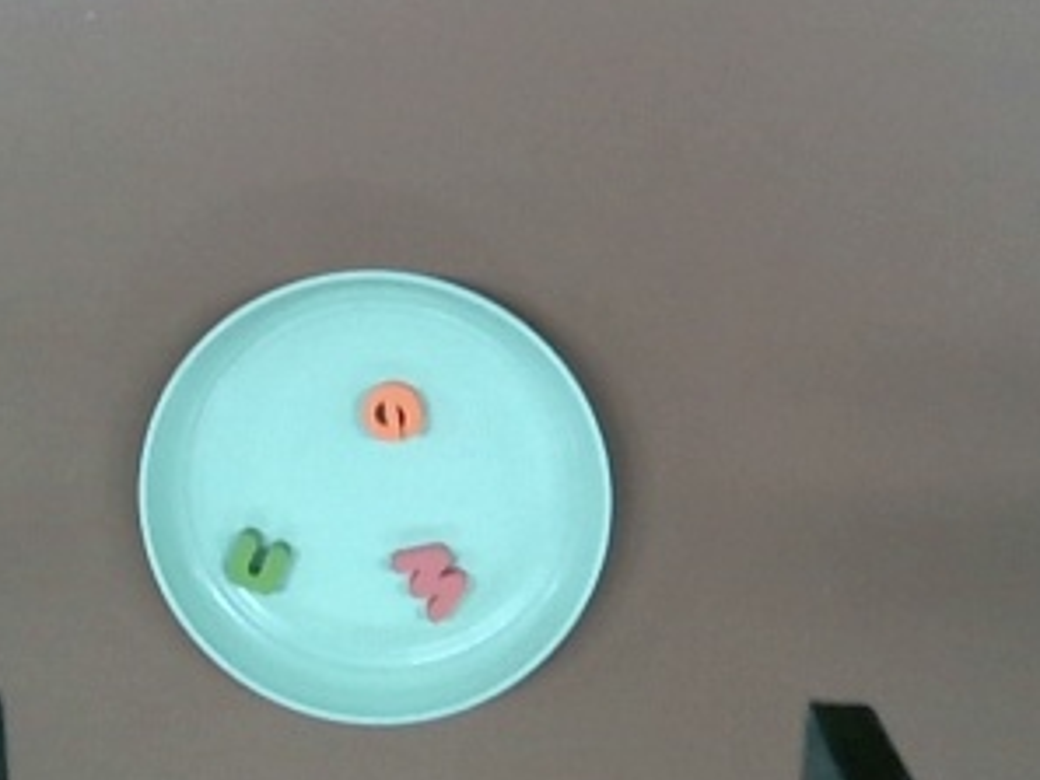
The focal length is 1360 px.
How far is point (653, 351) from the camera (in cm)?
57.9
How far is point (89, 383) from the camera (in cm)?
59.1
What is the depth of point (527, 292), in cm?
57.7
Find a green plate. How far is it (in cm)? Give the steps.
Location: (498, 445)
Edges: (210, 332), (541, 663)
Size in the image = sqrt((541 - 210)^2 + (663 - 332)^2) = 468 px
Physical size ≈ 19.9 cm
Distance = focal length * physical size / size in the image = 1360 * 19.9 / 468 = 57.8 cm
